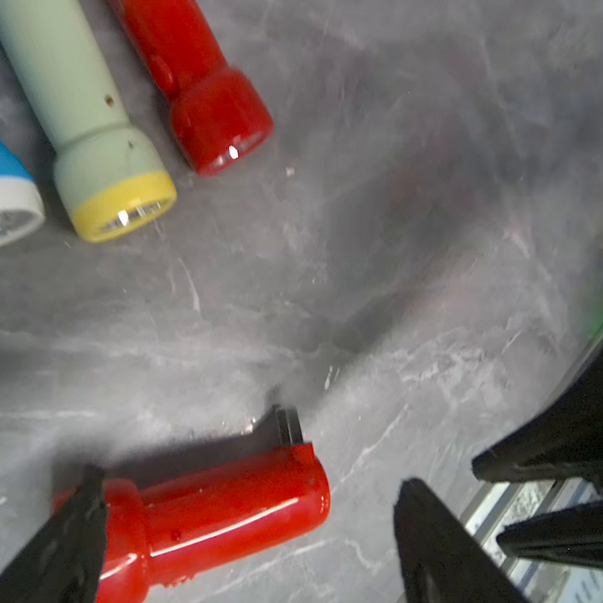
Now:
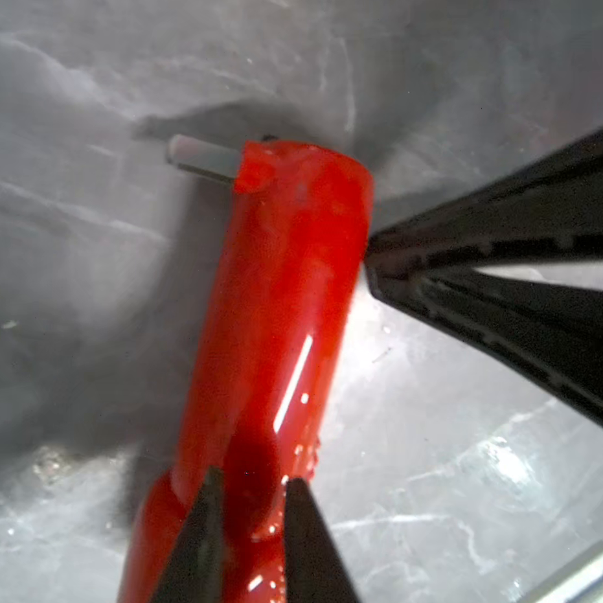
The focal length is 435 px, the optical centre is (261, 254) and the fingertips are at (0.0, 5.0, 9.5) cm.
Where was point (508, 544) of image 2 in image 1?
[387, 545]
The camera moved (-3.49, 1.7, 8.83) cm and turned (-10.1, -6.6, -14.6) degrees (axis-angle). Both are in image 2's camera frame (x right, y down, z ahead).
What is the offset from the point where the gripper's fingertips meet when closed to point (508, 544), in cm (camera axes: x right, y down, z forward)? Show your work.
Same point in image 1: (387, 545)
Lens distortion: small
Corrected for the turn = (387, 545) rotated by (10.1, 6.6, 14.6) degrees = (363, 478)
Parallax in x = 363 - 508 = -145 px
Pixels from centre = 363 - 261 = 102 px
Depth = (focal length * move right - pixels from centre * move ahead) / parallax = (435 * (-3.49) - 102 * 8.83) / (-145) = (-1518.15 - 900.66) / (-145) = -2418.81 / (-145) = 16.7 cm
Right of the camera ≈ 9.5 cm
Down from the camera ≈ 10.4 cm
From the fingertips = (right, down, depth) - fingertips = (9.5, 10.4, 16.7) - (0.0, 5.0, 9.5) = (9.5, 5.4, 7.2) cm
Between the fingers? no
